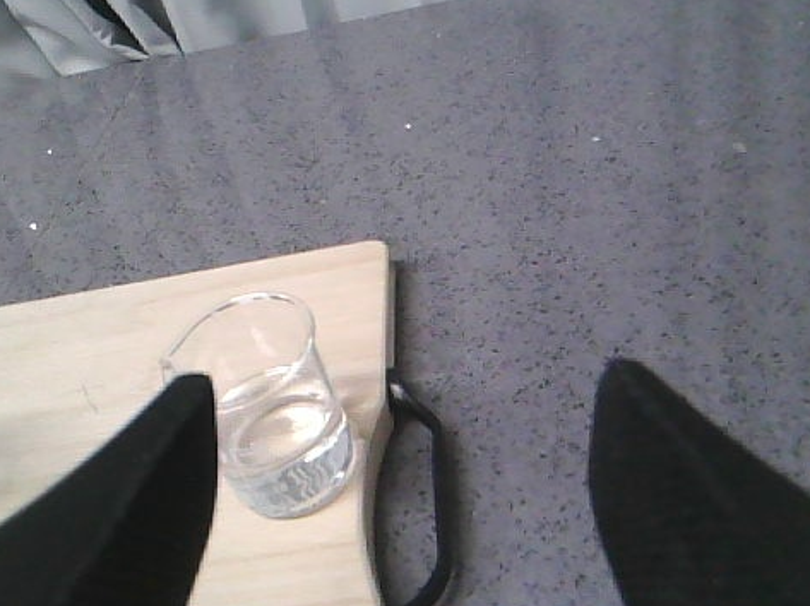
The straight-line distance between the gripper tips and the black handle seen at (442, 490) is 180 millimetres.
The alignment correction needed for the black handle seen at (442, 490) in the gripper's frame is 12 millimetres to the right and 121 millimetres down.
